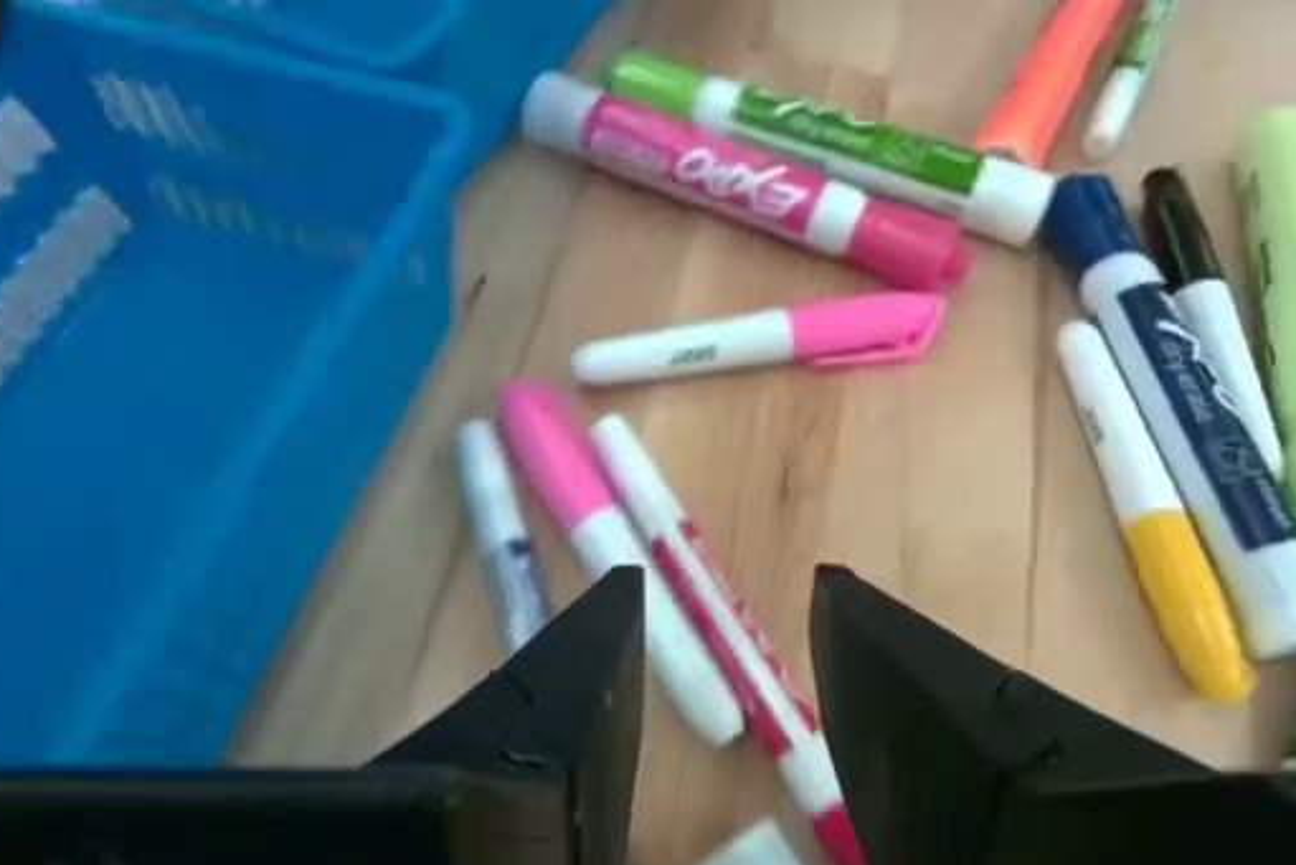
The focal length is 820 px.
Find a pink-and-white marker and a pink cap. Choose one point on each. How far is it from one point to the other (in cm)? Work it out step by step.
Pink-and-white marker: pixel (637, 143), depth ≈ 21.1 cm
Pink cap: pixel (554, 455), depth ≈ 17.4 cm
Offset in the image plane ≈ 8.2 cm
Depth offset = 21.1 - 17.4 = 3.7 cm
Distance = √(offset in the image plane² + depth offset²) = √(8.2² + 3.7²) = 9.0 cm
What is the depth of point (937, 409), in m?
0.19
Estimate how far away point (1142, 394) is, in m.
0.18
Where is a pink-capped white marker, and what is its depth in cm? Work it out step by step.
Location: (858, 331)
Edges: (575, 359), (941, 322)
Apparent span = √((941 - 575)² + (359 - 322)²) = 368 px
Physical span ≈ 8.7 cm
Depth = focal length · physical span / apparent span = 820 · 8.7 / 368 = 19.4 cm
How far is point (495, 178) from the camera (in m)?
0.22
